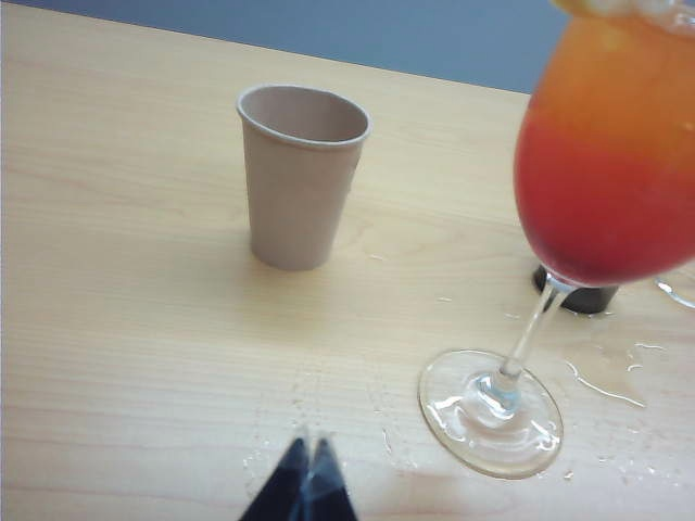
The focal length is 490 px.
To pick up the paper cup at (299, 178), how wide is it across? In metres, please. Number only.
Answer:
0.06
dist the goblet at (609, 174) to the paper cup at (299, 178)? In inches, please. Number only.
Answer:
6
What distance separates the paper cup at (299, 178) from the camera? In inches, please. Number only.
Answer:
10
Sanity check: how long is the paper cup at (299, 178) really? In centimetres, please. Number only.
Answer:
11
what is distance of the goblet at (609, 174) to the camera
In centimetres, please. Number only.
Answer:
14
